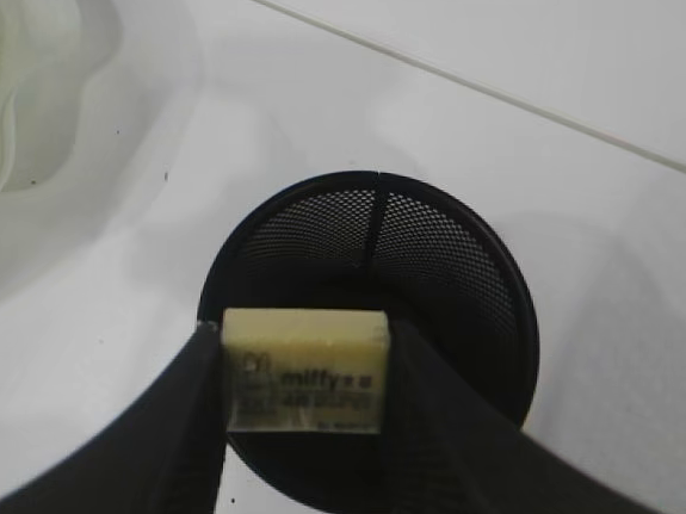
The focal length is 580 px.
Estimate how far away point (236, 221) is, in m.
0.27
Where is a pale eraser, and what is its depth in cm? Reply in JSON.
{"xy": [307, 369], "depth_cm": 10.6}
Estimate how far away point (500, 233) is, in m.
0.26
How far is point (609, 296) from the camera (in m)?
0.24
